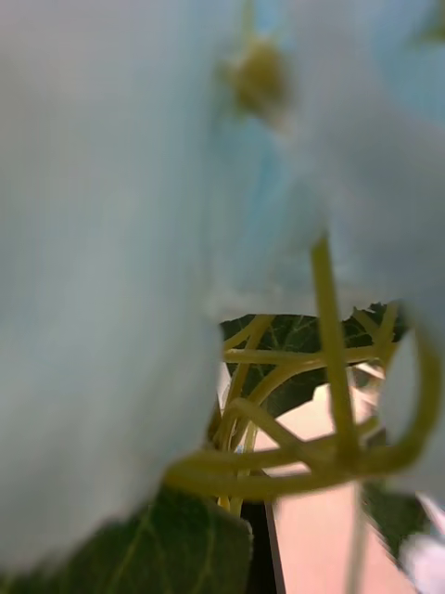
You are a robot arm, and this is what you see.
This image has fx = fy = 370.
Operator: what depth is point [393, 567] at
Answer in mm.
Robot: 266 millimeters.
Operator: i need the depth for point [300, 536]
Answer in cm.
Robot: 33.5 centimeters.
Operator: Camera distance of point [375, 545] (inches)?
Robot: 11.0 inches.
